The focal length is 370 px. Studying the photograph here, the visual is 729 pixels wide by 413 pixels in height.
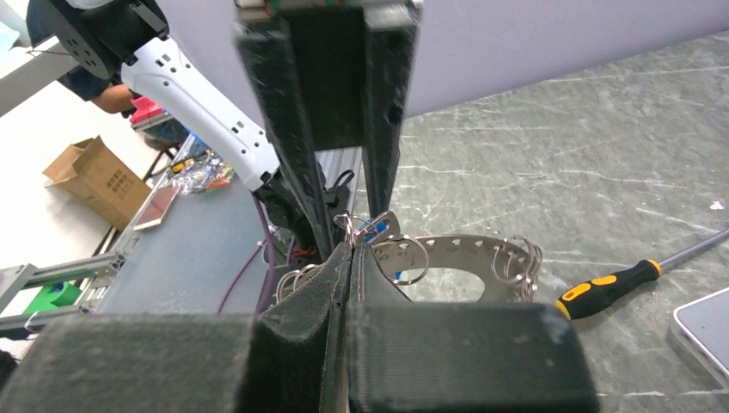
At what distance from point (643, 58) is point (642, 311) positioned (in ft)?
1.46

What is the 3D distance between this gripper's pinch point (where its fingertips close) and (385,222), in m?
0.04

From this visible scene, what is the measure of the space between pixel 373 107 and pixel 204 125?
1.087 ft

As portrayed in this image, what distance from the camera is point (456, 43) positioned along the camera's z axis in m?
0.63

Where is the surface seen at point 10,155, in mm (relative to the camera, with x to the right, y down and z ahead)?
(-2100, -288, 2152)

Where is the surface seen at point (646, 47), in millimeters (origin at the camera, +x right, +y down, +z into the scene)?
(455, -259, 608)

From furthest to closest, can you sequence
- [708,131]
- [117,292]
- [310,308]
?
[117,292] → [708,131] → [310,308]

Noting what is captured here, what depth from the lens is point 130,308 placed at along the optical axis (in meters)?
0.64

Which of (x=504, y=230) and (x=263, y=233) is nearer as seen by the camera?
(x=504, y=230)

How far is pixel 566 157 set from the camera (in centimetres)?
50.7

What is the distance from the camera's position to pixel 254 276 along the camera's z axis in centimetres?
57.5

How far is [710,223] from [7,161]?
9.918ft

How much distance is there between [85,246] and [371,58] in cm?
292.2

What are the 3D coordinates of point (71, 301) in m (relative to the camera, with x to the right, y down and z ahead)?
(-0.593, 0.191, 0.730)

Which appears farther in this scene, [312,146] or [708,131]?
[708,131]

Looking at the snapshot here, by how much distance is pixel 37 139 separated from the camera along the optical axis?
2.29m

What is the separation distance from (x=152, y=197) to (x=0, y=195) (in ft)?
6.36

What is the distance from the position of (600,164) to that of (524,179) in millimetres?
93

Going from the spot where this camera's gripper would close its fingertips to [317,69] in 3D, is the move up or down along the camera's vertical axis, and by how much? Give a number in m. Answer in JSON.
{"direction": "up", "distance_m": 0.078}

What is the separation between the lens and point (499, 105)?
2.107 feet

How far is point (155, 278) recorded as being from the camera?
2.204 feet

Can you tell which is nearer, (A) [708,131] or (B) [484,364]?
(B) [484,364]

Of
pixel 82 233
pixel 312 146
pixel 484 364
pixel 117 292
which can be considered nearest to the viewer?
pixel 484 364

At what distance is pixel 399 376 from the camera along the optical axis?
3.0 centimetres

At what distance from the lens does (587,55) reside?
2.049 ft

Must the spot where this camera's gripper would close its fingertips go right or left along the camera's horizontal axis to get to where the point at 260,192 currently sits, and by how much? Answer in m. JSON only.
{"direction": "left", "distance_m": 0.135}

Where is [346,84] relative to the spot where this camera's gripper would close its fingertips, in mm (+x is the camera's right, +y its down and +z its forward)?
(-6, -74, 22)
